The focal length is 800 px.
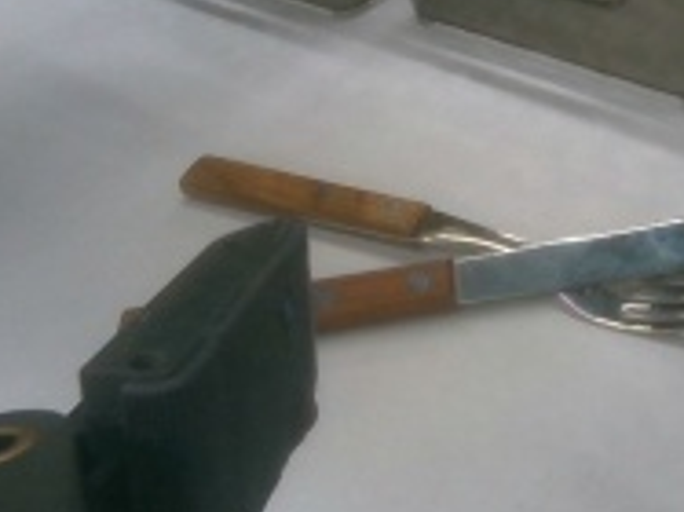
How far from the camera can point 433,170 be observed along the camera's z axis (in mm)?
268

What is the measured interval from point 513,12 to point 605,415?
16.4cm

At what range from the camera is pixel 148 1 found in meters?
0.42

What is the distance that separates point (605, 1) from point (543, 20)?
1.28 inches

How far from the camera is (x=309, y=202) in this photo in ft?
0.85

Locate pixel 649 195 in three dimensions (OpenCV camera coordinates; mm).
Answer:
(92, -18, 227)

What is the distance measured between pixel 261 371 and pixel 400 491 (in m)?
0.12

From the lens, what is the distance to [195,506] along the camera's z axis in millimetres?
72

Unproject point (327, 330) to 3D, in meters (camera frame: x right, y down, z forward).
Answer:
(-0.003, 0.021, 0.229)

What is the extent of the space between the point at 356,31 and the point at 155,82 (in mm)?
90

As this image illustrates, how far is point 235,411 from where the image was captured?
78 mm

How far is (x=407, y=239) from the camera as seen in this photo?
9.30 inches

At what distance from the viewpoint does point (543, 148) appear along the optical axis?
0.26m

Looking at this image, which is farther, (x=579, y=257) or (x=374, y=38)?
(x=374, y=38)

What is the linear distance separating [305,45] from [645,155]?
16.7cm

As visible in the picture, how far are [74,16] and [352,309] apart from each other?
28.8cm

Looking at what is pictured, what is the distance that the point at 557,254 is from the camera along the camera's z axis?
0.696ft

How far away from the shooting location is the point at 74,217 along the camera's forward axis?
12.22 inches

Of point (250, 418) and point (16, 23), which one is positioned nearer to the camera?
point (250, 418)

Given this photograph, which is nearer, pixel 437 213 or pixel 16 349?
pixel 437 213

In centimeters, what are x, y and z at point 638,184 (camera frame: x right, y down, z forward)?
(9.1, -2.2, 23.2)

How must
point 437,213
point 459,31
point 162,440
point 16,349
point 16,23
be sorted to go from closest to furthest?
1. point 162,440
2. point 437,213
3. point 16,349
4. point 459,31
5. point 16,23

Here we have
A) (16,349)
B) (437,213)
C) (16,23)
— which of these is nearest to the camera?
(437,213)
